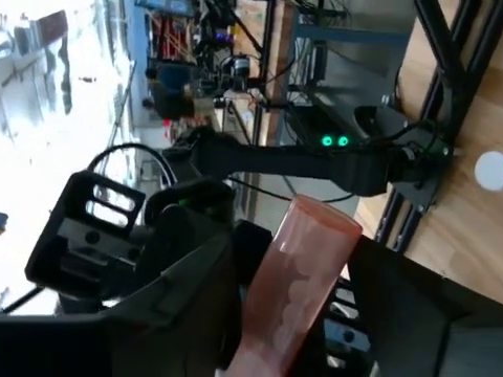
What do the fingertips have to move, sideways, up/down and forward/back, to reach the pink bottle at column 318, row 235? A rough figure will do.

Right 0 cm, up 1 cm, back 1 cm.

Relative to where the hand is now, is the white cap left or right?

Right.

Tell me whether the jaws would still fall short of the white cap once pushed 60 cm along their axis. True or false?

False.

